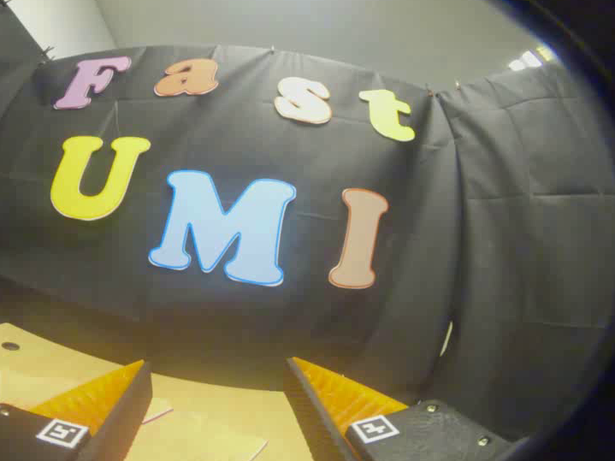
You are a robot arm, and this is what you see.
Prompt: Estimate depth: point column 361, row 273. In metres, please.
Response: I'd say 0.758 metres.

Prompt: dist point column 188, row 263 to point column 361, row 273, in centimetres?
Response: I get 47.1 centimetres.

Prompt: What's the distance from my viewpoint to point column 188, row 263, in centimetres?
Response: Point column 188, row 263 sits about 62.8 centimetres away.

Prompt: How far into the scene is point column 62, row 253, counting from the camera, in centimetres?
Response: Maybe 51.4 centimetres.

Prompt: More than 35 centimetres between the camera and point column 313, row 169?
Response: yes

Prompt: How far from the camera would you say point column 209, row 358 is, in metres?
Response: Approximately 0.616 metres.

